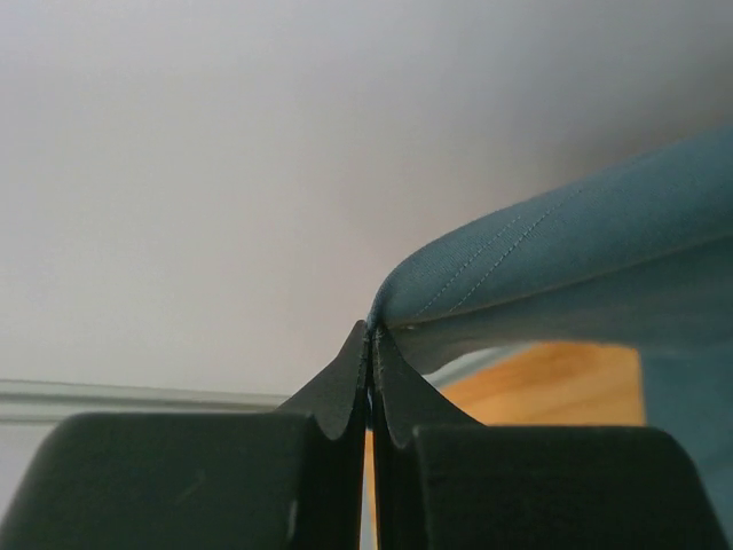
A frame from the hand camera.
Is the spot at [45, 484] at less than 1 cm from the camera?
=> no
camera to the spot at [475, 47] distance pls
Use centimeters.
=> Roughly 15.8 cm.
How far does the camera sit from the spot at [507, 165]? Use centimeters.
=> Close to 21.4 cm.
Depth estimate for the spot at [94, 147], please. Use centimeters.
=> Its depth is about 17.3 cm.
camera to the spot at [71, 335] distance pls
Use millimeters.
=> The spot at [71, 335] sits about 306 mm away.
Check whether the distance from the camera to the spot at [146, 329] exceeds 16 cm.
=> yes
